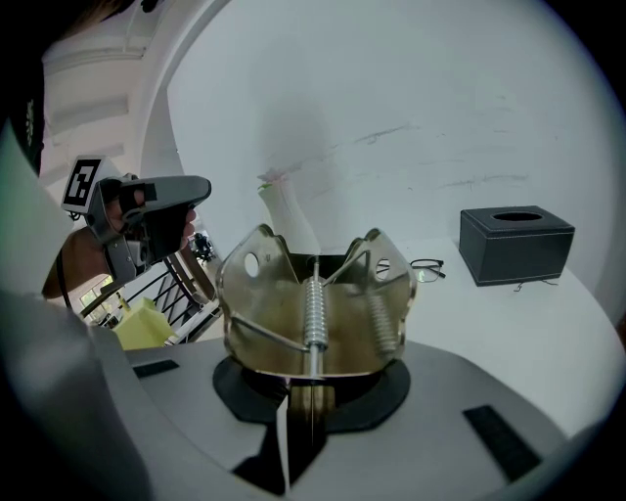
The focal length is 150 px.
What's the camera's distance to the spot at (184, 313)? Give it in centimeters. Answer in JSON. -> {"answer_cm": 175.9}
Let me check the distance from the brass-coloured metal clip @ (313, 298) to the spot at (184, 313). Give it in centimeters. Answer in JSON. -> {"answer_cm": 280.3}
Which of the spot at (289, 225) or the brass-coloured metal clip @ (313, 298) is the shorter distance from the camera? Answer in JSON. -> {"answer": "brass-coloured metal clip @ (313, 298)"}
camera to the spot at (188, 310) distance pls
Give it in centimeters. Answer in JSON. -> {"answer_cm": 178.3}
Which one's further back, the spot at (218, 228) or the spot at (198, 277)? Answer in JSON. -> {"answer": "spot at (198, 277)"}
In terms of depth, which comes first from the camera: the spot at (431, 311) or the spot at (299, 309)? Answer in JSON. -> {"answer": "spot at (299, 309)"}
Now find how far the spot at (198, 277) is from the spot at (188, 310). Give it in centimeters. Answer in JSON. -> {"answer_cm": 66.5}
